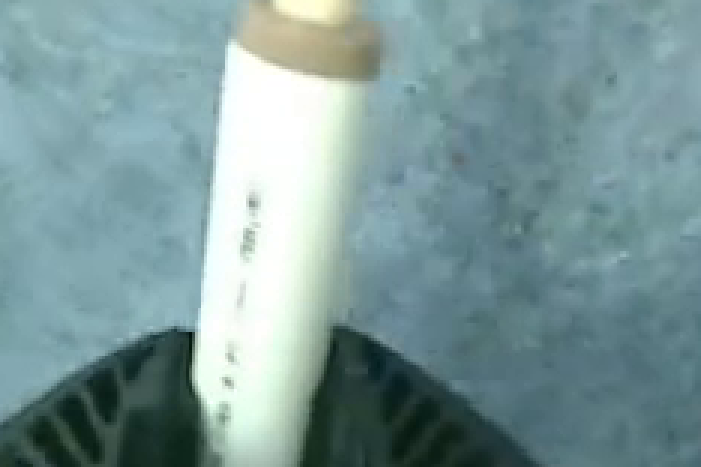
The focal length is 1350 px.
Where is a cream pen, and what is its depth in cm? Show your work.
Location: (274, 178)
Edges: (199, 332), (323, 352)
Apparent span = √((323 - 199)² + (352 - 332)²) = 126 px
Actual span ≈ 1.1 cm
Depth = focal length · actual span / apparent span = 1350 · 1.1 / 126 = 11.8 cm
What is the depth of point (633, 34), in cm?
14.3
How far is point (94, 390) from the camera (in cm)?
11.8
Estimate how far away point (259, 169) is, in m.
0.11
